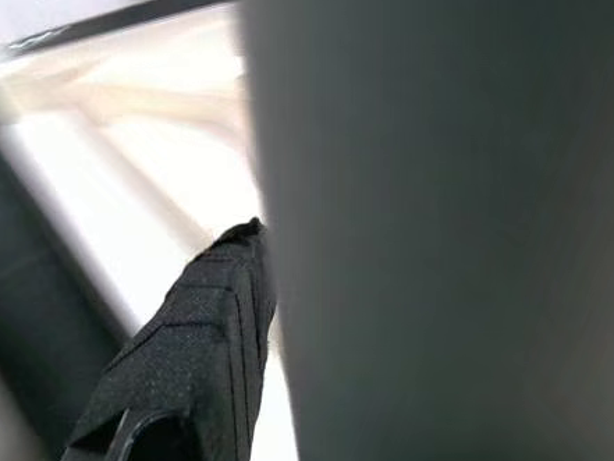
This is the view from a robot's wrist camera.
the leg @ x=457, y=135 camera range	42 mm
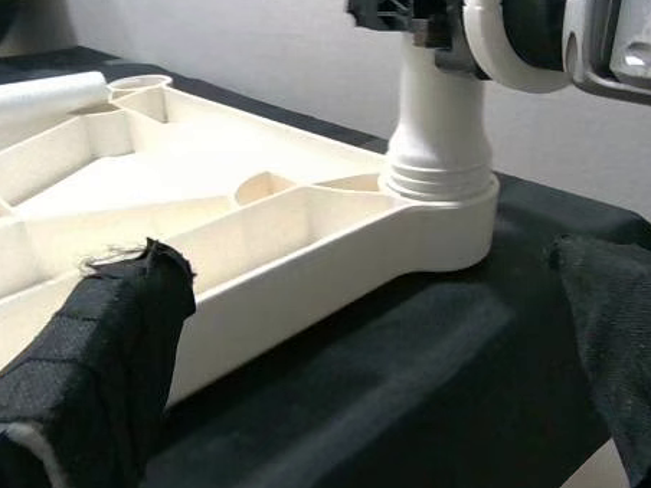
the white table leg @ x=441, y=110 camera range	263 mm
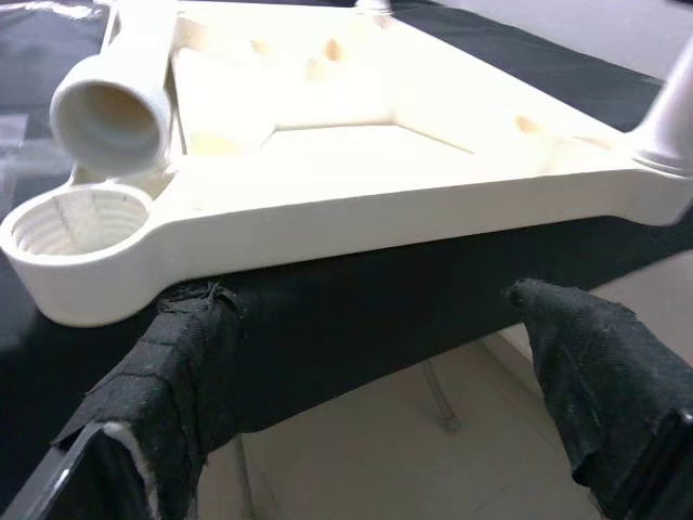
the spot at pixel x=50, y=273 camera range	130 mm
